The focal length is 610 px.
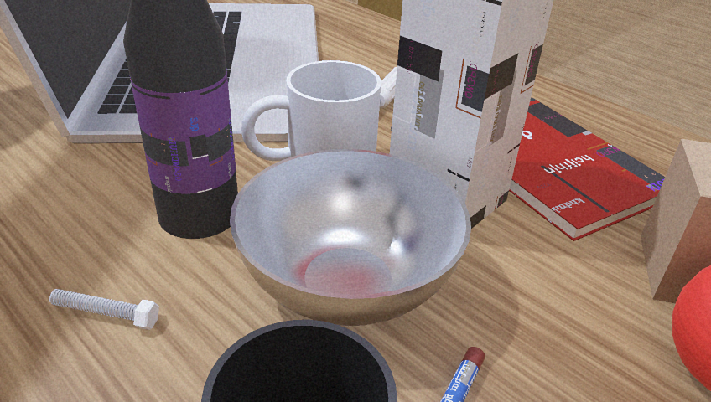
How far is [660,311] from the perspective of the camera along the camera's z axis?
0.40 m

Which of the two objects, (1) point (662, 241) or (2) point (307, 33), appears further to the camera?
(2) point (307, 33)

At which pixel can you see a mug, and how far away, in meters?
[322,115], 0.447 meters

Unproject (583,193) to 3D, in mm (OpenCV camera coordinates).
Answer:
(178, -6, 479)

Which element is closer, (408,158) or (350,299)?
(350,299)

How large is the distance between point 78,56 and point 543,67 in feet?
6.37

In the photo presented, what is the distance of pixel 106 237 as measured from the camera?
1.424ft

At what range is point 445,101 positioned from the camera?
15.75 inches

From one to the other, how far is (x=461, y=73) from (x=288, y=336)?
218 millimetres

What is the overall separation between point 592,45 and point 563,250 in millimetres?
2217

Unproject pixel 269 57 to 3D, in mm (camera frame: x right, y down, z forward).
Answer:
(-93, -156, 663)

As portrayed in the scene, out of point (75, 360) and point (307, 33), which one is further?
point (307, 33)

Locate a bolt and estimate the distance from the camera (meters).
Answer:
(109, 307), 0.366 meters

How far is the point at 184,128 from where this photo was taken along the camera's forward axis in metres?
0.38

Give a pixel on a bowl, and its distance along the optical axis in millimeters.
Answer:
[350,234], 437 millimeters

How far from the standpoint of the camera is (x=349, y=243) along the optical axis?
43.2 cm

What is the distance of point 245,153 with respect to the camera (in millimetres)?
529

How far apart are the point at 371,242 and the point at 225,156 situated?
0.385 ft

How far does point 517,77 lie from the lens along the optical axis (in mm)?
402

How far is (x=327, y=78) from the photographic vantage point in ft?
1.65

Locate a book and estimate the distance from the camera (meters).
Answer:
[578,176], 0.499 meters
